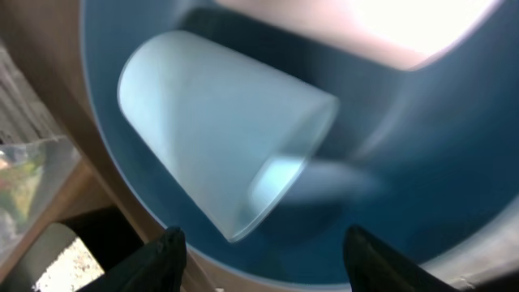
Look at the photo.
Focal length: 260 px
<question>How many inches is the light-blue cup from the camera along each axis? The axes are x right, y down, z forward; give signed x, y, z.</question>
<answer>(-0.4, -0.4, 3.8)</answer>
